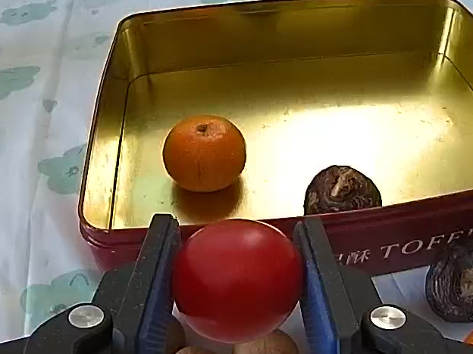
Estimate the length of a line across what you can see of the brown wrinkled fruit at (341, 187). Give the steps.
Actual size ≈ 3.3 cm
Edge pixels: (305, 192), (375, 184)
Size in the image = √((375 − 305)² + (192 − 184)²) = 70 px
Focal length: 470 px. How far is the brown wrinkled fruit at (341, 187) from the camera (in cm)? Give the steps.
Distance from the camera = focal length × actual size / size in the image = 470 × 3.3 / 70 = 22.2 cm
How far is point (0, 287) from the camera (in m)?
0.196
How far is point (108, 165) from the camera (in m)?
0.229
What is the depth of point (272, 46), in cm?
32.6
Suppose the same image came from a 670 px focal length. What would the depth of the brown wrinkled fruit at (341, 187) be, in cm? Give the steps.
Distance from the camera = focal length × actual size / size in the image = 670 × 3.3 / 70 = 31.6 cm
